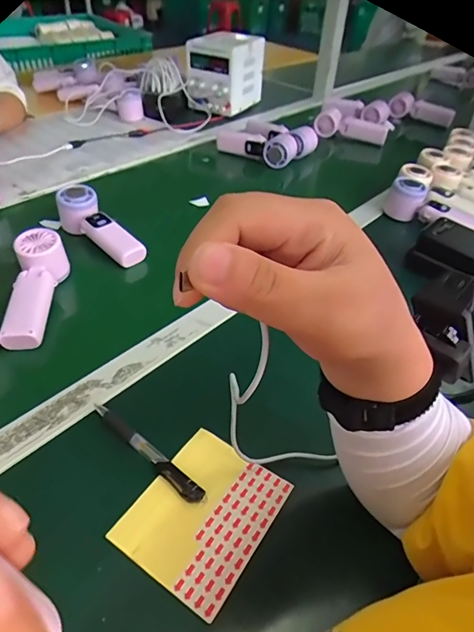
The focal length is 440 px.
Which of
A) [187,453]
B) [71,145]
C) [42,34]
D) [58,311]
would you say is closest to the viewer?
[187,453]

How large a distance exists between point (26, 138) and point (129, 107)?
0.27 meters

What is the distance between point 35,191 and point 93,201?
0.604 feet

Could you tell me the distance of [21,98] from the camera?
1.00 meters

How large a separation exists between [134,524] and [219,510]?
0.07 meters

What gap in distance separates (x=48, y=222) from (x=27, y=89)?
70.2 centimetres

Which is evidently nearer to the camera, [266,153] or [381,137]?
[266,153]

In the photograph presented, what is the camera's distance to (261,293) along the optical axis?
0.487 ft

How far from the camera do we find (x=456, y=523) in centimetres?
25.2

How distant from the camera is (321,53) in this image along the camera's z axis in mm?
1437

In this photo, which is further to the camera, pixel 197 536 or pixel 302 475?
pixel 302 475

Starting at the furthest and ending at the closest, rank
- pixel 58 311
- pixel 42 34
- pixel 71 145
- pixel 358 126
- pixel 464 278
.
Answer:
pixel 42 34 → pixel 358 126 → pixel 71 145 → pixel 58 311 → pixel 464 278

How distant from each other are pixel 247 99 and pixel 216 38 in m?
0.17

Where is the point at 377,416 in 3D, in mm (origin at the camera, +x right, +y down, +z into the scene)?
(77, 55, 240)

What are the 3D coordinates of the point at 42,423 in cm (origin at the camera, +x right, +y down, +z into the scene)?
(-18.1, 9.9, 40.6)

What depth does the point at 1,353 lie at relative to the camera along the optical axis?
47.8 cm

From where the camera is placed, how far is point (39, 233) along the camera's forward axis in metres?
0.55

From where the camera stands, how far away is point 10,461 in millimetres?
380

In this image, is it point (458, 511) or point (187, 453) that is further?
point (187, 453)

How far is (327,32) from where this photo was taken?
1.34 m

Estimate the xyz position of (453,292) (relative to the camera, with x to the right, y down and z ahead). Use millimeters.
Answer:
(117, -13, 236)

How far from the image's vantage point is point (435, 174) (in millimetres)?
761

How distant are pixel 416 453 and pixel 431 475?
29 mm
